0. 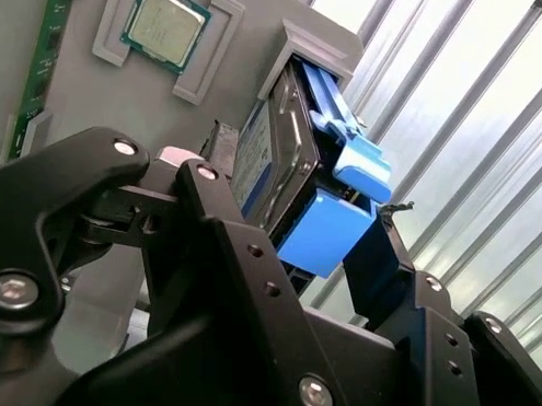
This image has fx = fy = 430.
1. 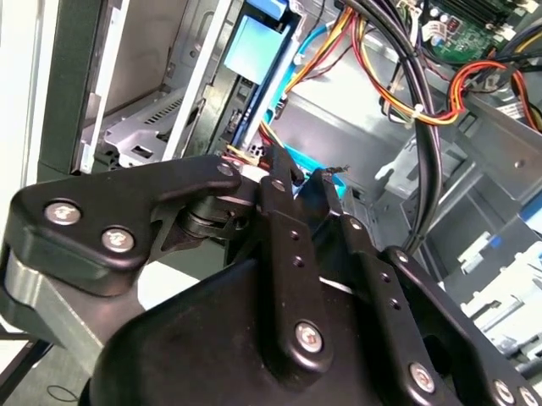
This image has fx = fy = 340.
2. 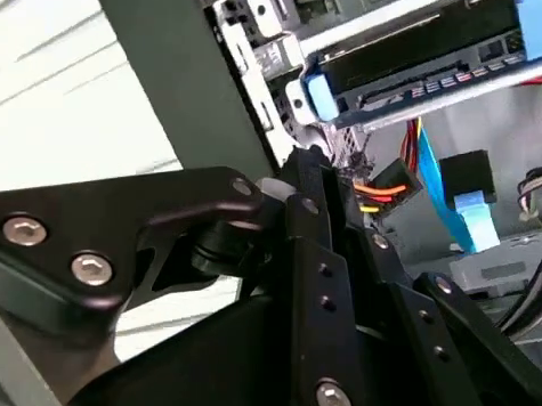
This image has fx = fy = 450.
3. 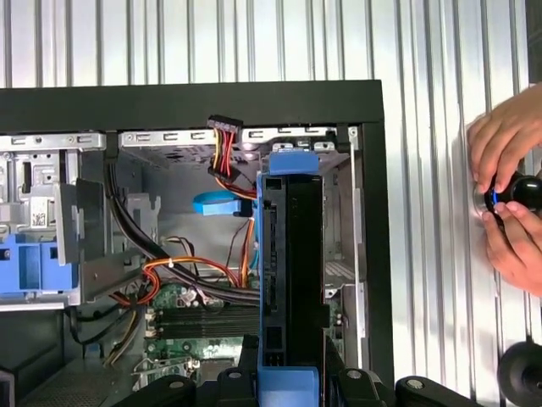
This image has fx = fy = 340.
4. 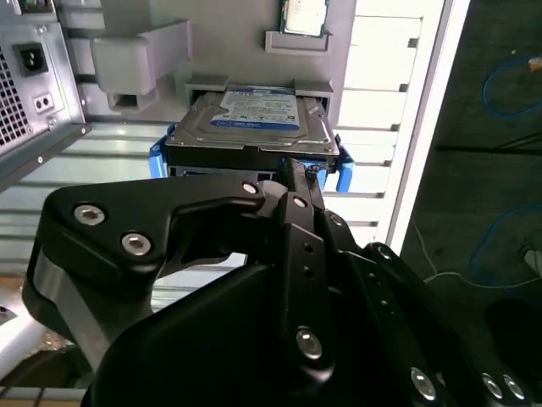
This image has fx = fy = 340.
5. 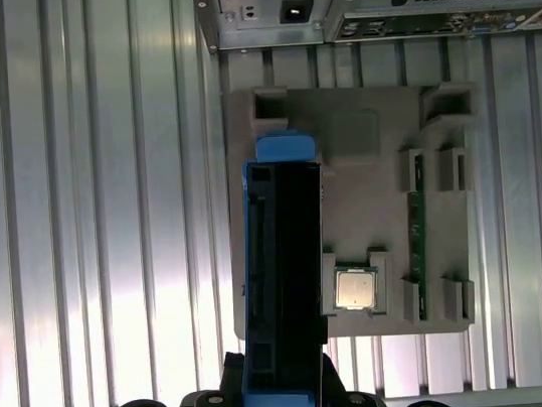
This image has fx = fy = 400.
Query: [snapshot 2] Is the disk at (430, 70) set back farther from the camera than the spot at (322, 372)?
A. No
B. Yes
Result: B
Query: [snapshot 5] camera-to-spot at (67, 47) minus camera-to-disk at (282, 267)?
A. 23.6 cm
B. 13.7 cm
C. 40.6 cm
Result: A
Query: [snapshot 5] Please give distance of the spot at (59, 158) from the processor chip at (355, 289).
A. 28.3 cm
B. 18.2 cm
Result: A
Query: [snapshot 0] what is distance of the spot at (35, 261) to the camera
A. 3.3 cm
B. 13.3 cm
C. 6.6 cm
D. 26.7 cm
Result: C
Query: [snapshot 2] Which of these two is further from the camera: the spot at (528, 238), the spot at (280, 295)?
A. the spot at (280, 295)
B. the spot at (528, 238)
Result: B
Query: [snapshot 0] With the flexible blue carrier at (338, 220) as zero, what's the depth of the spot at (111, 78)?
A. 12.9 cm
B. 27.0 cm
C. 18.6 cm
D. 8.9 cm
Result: A
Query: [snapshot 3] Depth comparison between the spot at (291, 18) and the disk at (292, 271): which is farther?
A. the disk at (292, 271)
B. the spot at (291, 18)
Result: B
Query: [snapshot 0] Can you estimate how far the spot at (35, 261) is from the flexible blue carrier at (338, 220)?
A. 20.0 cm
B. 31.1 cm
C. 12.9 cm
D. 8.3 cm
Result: D
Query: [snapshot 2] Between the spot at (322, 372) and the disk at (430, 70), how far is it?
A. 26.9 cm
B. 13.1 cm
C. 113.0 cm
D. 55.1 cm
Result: B
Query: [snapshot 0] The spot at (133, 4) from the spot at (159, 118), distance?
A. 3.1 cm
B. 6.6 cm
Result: B
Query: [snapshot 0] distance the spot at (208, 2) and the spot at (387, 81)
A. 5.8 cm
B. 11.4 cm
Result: B
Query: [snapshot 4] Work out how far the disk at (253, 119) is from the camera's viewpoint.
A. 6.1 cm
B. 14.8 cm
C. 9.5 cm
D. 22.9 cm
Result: D
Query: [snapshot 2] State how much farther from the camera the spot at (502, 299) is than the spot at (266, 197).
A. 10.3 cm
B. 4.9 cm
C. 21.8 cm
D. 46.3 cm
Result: C
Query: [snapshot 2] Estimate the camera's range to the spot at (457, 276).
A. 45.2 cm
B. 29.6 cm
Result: B
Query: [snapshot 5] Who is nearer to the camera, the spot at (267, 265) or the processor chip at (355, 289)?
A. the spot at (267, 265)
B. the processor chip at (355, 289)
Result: A
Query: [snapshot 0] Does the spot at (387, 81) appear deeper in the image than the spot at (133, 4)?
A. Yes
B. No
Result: A
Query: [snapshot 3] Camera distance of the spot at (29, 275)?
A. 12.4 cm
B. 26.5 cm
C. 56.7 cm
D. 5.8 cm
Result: B
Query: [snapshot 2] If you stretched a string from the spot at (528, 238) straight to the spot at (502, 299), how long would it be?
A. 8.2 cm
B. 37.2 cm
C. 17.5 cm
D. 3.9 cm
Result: A
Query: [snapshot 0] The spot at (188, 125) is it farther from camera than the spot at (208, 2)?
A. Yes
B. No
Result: A
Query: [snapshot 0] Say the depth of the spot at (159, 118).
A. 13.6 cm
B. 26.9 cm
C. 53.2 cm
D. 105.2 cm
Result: B
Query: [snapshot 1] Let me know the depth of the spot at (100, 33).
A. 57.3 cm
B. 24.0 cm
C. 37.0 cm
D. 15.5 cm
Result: D
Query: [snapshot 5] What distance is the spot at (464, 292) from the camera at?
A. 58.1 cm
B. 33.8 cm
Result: B
